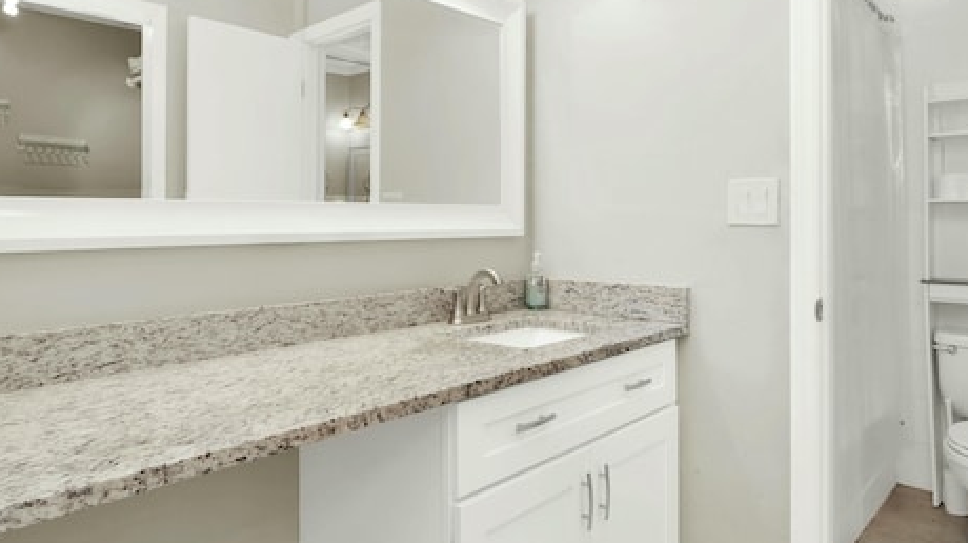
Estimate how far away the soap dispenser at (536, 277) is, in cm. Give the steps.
Edge pixels: (537, 251), (536, 310)
Physical size ≈ 19.6 cm
Size in pixels = √((537 − 536)² + (310 − 251)²) = 59 px
Focal length ≈ 640 px
Depth = focal length × physical size ÷ size in pixels = 640 × 19.6 ÷ 59 = 212.6 cm
